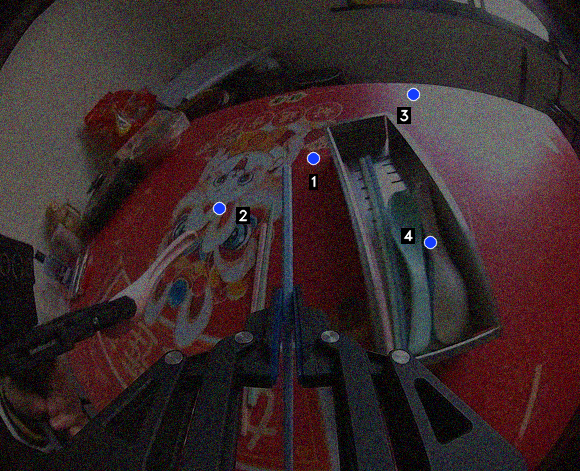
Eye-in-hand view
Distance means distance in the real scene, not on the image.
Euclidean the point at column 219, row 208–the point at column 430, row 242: 27.0 centimetres
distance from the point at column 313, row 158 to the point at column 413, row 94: 27.4 centimetres
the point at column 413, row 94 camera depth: 31.8 centimetres
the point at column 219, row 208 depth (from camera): 31.2 centimetres
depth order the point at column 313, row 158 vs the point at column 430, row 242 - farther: the point at column 313, row 158
